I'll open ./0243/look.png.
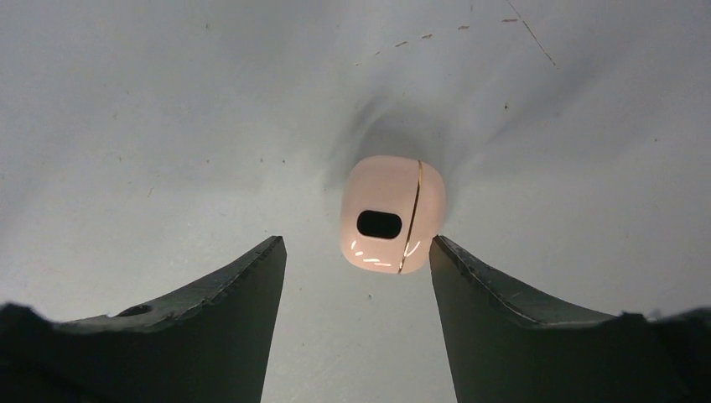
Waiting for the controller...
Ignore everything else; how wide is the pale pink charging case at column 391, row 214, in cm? 4.3 centimeters
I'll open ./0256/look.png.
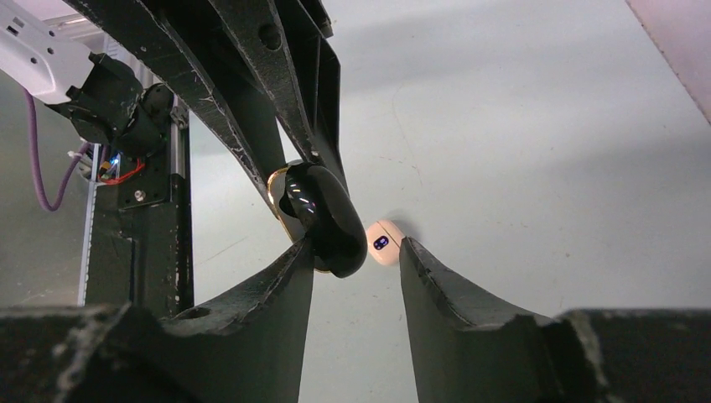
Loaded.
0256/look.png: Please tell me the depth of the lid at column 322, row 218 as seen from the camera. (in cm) 15.0 centimeters
